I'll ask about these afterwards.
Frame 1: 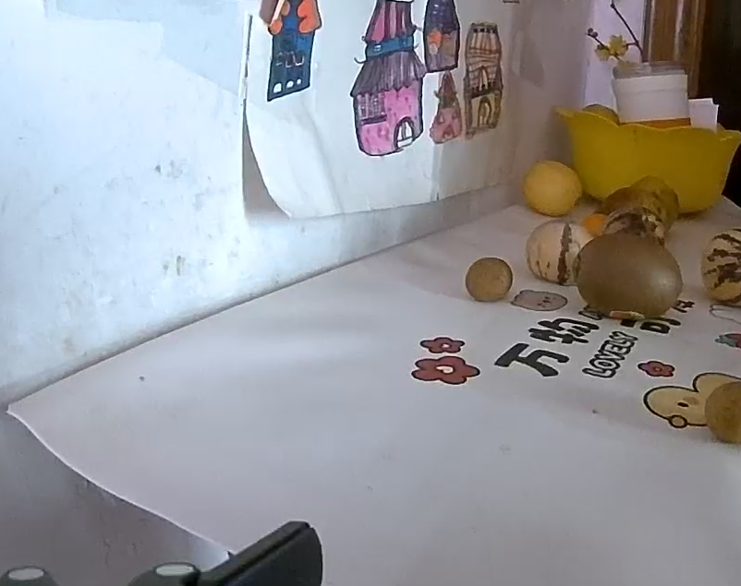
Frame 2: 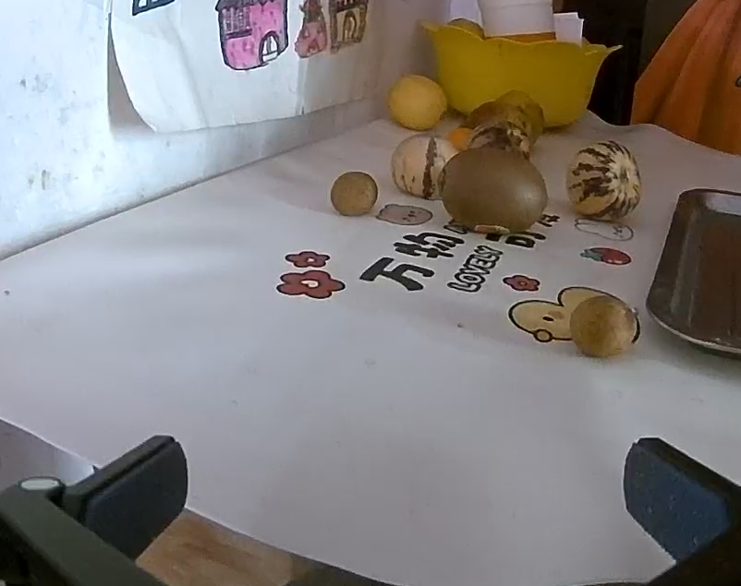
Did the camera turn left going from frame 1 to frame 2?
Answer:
no
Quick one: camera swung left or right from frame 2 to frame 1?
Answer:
left
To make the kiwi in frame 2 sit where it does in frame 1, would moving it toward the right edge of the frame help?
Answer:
yes
